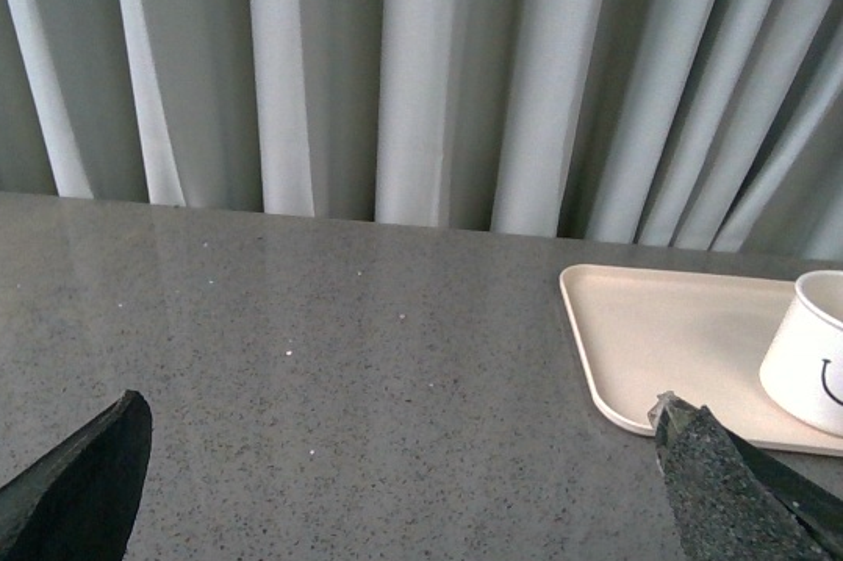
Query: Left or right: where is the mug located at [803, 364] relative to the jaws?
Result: right
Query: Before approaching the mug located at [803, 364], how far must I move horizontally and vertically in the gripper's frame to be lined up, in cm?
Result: 29 centimeters to the right; 18 centimeters down
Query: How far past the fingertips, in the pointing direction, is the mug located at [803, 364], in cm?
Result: 24 centimeters
